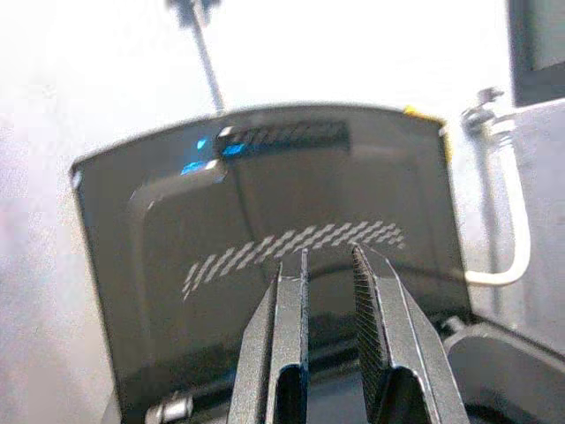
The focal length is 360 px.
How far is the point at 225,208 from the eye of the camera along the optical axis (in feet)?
1.304

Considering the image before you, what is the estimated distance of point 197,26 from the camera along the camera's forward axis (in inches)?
21.96

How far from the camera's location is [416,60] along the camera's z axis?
0.693 m

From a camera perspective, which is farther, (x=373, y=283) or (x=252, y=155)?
(x=252, y=155)

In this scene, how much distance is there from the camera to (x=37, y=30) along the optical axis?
20.01 inches

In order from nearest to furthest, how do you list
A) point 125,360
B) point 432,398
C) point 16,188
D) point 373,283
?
point 432,398 < point 373,283 < point 125,360 < point 16,188

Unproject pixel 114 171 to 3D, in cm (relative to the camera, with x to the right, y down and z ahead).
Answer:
(-17.7, -4.0, 37.4)

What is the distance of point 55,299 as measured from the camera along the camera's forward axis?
0.537 meters

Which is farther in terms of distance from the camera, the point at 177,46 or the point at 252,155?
the point at 177,46

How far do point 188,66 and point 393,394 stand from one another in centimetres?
57.9

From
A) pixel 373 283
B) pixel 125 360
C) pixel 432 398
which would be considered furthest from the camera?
pixel 125 360

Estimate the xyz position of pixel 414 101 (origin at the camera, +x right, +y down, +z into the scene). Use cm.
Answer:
(25.0, -21.1, 69.4)

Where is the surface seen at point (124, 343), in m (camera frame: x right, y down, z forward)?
(-0.163, 0.135, 0.365)

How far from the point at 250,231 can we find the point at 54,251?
0.334 metres

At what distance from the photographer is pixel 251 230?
0.403 meters

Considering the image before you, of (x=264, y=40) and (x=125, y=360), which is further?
(x=264, y=40)

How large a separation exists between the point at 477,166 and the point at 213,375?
2.090 feet

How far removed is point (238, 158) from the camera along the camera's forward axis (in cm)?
40.1

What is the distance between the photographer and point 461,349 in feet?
1.356

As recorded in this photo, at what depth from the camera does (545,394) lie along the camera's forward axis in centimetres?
35.1

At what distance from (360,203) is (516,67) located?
553 mm

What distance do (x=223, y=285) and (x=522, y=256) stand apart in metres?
0.479

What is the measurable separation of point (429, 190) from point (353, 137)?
4.84 inches
